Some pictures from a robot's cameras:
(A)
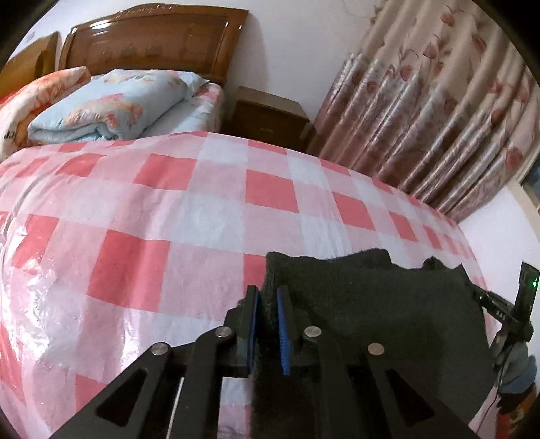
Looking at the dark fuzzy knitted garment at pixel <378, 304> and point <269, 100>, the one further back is point <269, 100>.
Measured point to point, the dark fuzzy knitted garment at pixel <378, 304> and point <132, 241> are 8 in apart.
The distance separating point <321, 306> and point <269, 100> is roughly 56 in.
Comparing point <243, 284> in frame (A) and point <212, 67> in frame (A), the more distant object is point <212, 67> in frame (A).
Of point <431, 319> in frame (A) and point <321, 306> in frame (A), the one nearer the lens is point <321, 306> in frame (A).
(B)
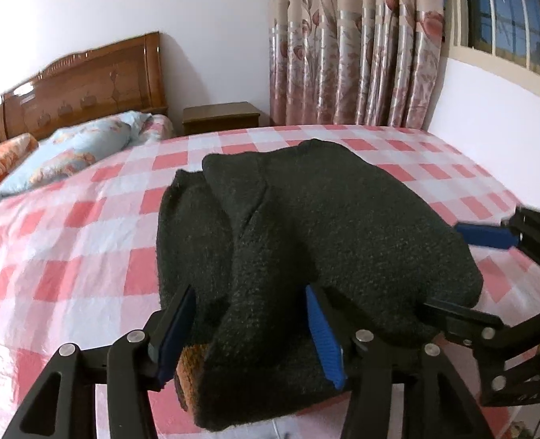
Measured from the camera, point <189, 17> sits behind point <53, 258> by 38 in.
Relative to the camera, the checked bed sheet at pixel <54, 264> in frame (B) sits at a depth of 7 in.
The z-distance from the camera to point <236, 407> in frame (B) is 3 in.
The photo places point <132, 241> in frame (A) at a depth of 5 in.
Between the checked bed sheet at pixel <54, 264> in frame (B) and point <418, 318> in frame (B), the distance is 13 in.
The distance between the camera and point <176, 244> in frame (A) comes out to 6 in.
